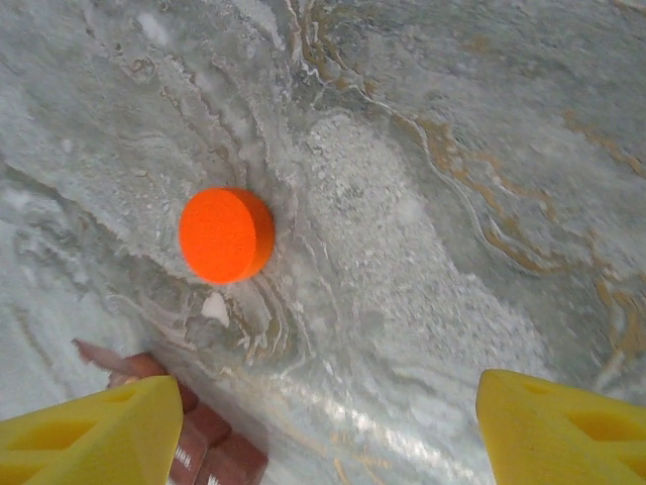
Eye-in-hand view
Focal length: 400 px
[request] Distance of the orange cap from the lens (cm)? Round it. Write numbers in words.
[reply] twenty centimetres
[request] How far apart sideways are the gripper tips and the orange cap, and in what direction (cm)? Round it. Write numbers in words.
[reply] left five centimetres
